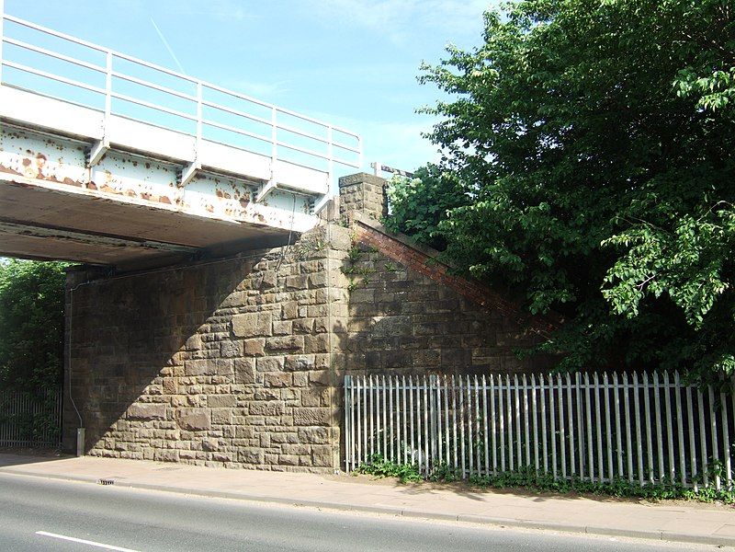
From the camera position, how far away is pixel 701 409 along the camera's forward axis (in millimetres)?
10086

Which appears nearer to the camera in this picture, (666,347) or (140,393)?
(666,347)

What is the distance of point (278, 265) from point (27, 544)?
8044 mm

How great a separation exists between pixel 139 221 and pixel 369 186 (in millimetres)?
4718

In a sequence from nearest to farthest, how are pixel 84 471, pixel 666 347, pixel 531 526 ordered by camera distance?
1. pixel 531 526
2. pixel 666 347
3. pixel 84 471

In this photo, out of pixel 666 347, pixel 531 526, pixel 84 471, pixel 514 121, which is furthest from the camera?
pixel 84 471

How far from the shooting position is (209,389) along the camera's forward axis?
631 inches

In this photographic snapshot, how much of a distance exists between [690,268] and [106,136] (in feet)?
29.5

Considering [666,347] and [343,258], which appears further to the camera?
[343,258]

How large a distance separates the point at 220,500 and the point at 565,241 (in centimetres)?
681

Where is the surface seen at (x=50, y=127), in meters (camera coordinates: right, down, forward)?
(-4.87, -2.28, 11.20)

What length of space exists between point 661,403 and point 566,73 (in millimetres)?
5439

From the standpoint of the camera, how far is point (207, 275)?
16531 mm

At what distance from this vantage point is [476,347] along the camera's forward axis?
1323 centimetres

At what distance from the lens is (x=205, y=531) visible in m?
8.88

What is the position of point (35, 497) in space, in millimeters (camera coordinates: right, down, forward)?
(-5455, 3629, 11953)

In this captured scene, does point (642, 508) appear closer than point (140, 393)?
Yes

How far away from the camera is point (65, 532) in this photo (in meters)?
8.89

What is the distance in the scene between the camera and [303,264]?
14.8m

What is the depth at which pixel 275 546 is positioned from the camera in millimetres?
7898

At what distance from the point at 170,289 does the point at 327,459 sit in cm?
611

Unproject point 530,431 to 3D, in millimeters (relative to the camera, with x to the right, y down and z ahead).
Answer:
(2794, 2653, 12469)

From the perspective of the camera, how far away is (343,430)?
554 inches
